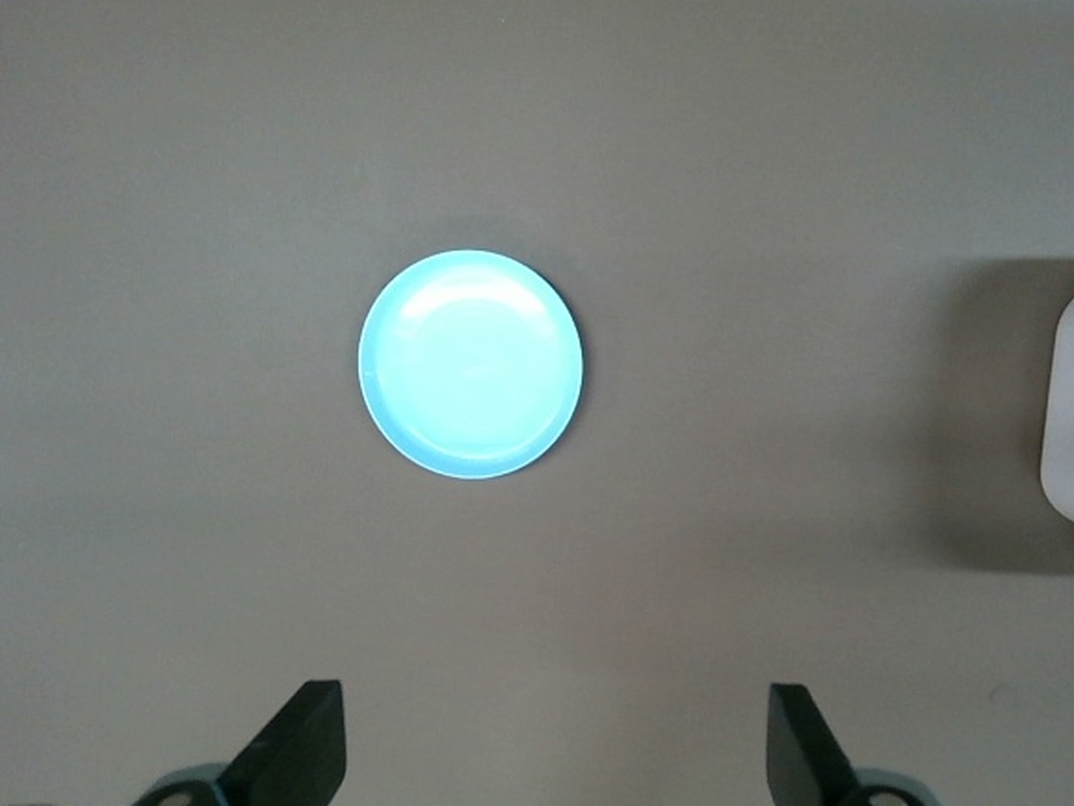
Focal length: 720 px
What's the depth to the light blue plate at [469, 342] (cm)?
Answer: 59.3
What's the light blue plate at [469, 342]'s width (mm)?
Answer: 184
